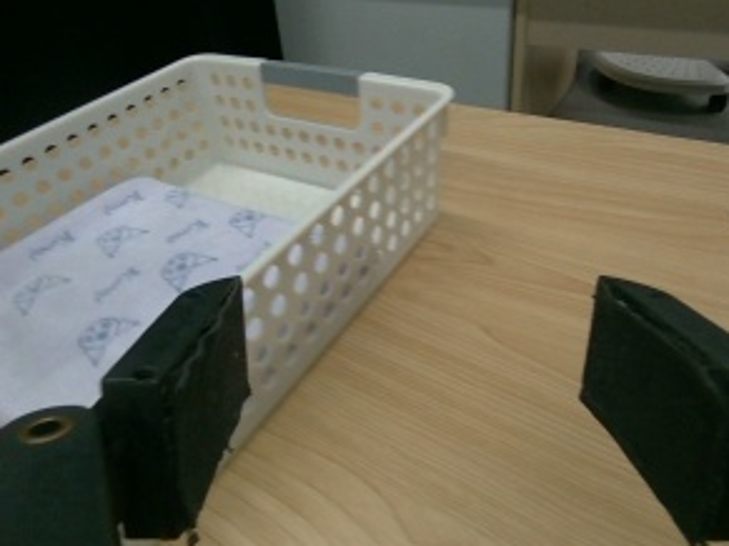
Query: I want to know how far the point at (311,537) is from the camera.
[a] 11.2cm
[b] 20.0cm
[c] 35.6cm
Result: b
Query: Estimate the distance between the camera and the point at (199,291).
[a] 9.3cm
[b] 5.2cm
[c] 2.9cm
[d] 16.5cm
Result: a
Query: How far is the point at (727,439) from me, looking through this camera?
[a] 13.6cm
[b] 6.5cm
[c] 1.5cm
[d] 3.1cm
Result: b
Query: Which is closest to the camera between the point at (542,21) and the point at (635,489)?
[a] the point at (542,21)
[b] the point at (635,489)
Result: b
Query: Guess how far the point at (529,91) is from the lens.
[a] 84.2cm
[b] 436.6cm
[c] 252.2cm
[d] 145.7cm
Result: d
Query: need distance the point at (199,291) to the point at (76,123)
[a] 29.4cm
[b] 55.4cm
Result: a
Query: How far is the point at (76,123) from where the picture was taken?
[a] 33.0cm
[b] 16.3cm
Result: a
